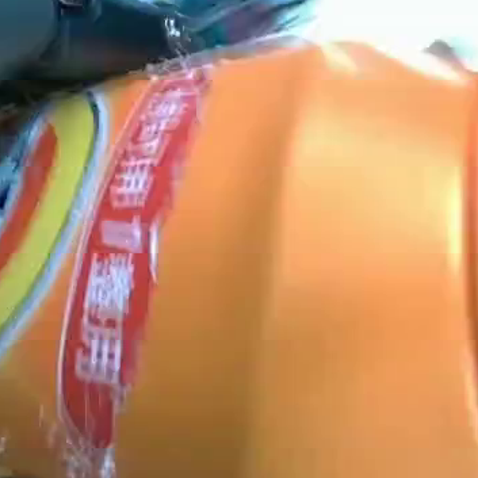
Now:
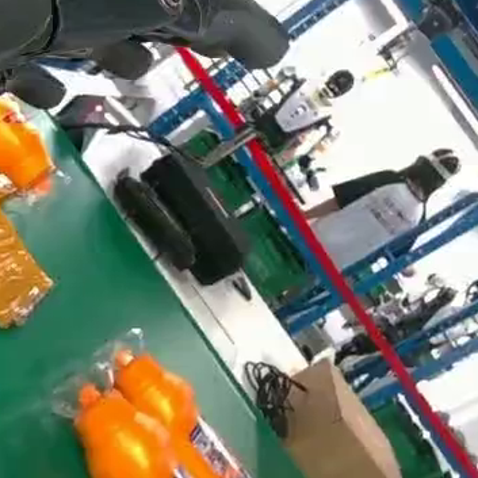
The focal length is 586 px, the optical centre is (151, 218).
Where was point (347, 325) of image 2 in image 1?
hidden
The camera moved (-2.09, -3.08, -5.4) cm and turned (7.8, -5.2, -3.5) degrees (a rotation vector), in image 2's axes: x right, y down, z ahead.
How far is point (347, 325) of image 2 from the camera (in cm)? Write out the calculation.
Same point in image 1: hidden, so can't triangulate
Depth by eye ≈ 193.5 cm
